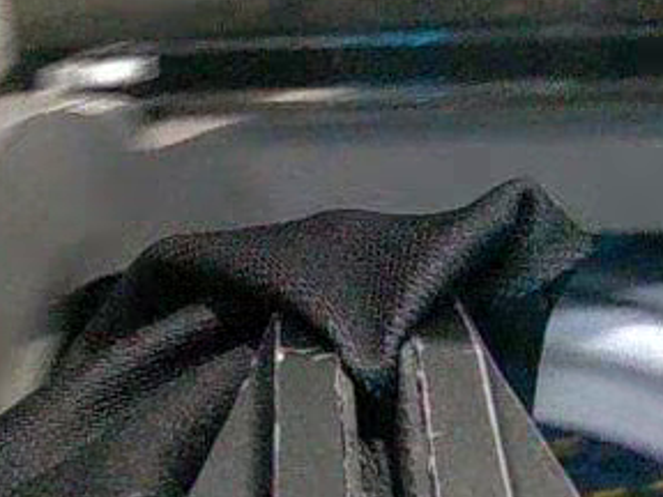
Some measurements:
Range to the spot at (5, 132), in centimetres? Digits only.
37.1

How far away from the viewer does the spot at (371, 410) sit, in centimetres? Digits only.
8.8

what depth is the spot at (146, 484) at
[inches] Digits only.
3.5

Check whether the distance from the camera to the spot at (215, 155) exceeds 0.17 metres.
yes

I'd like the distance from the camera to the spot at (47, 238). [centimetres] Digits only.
38.7

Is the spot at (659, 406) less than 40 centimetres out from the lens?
no

